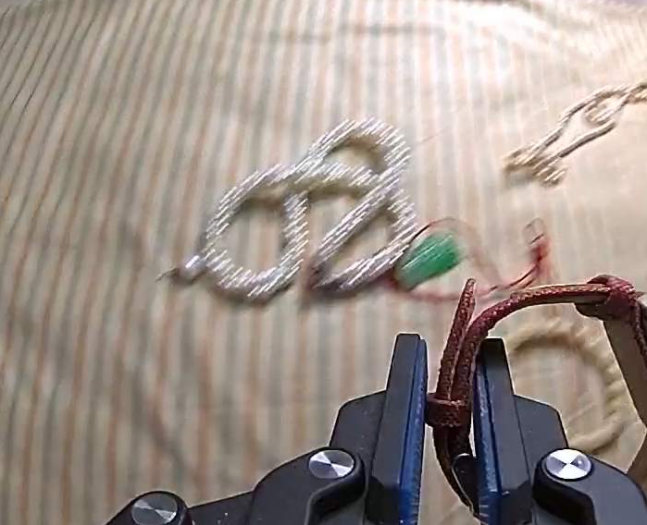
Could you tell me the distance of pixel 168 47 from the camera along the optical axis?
0.29 meters

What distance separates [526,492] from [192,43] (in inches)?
11.12

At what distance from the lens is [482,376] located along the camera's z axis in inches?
4.04

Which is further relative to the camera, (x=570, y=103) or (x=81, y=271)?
(x=570, y=103)

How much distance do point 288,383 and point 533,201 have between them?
145 millimetres

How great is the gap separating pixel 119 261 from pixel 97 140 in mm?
67

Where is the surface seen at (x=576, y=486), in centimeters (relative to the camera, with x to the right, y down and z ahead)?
(3.3, 3.1, 6.8)

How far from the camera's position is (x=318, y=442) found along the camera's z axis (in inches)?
8.43

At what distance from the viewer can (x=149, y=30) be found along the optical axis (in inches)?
11.56

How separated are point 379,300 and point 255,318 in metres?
0.05

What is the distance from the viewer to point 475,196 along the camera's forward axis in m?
0.26

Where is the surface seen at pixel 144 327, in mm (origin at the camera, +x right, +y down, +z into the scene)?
(-74, 27, 227)

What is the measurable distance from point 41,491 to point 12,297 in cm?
8.3

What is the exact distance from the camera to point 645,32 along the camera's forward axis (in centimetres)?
32.9

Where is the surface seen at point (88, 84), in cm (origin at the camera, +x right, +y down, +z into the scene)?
(-12.8, -8.9, 27.5)

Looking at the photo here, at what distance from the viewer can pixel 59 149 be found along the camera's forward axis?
0.26 m

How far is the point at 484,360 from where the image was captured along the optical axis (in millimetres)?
108

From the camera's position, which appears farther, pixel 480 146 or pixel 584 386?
pixel 480 146

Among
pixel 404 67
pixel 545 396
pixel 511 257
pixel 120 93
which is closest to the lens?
pixel 545 396

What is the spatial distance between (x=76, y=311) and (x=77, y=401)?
1.48 inches

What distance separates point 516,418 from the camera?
0.288 feet

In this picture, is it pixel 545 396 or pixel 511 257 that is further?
pixel 511 257

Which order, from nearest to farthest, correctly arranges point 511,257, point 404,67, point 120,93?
point 511,257 < point 120,93 < point 404,67
